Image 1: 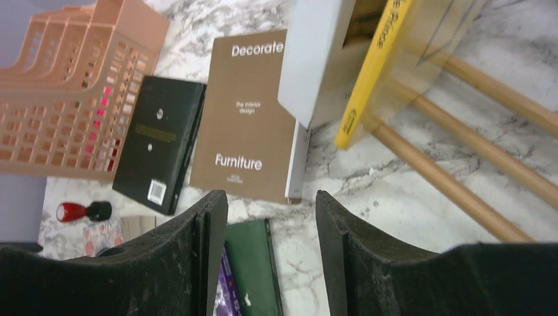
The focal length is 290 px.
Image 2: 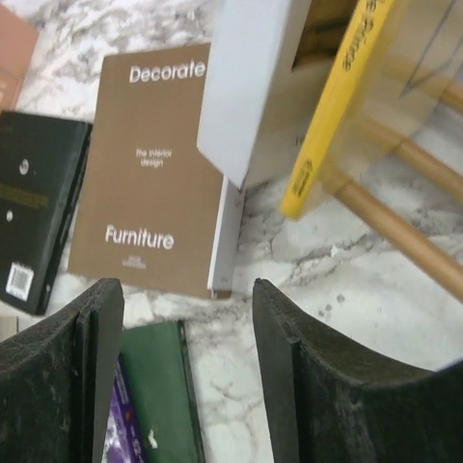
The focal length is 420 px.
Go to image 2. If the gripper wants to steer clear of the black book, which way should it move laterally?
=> right
